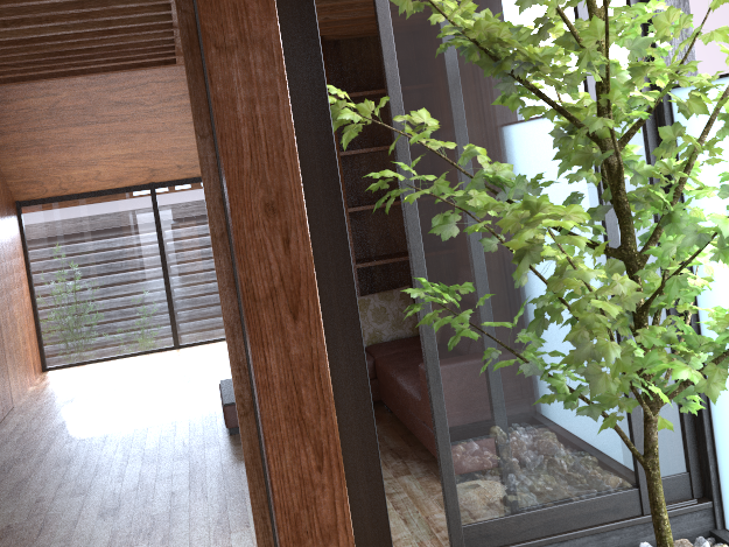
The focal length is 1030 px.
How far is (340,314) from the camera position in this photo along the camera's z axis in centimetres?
147

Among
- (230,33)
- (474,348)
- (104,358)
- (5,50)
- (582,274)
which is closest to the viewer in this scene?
(230,33)

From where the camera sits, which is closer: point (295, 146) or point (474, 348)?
point (295, 146)

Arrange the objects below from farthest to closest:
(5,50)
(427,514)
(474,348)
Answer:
(5,50), (427,514), (474,348)

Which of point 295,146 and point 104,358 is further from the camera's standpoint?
point 104,358

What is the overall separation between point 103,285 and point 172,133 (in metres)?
1.64

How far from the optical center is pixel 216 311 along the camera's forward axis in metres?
9.80

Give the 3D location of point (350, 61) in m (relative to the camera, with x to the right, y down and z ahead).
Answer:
(-0.10, -1.50, 7.24)

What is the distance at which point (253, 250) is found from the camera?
139 cm

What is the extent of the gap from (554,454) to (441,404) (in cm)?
47

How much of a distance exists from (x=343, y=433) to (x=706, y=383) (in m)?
1.44

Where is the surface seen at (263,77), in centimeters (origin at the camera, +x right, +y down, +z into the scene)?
(-14, -26, 137)

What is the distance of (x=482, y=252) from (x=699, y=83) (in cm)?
122

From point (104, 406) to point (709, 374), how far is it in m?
5.61

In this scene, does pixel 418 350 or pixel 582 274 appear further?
pixel 418 350

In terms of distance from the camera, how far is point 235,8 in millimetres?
1361

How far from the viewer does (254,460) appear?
354cm

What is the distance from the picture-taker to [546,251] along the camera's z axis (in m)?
2.10

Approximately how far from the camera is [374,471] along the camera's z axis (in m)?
1.50

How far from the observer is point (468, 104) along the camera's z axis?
358cm

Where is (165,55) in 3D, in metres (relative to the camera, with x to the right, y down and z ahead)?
(-1.28, -1.40, 6.64)

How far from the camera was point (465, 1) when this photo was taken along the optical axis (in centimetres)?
256

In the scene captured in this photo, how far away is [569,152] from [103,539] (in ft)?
9.02
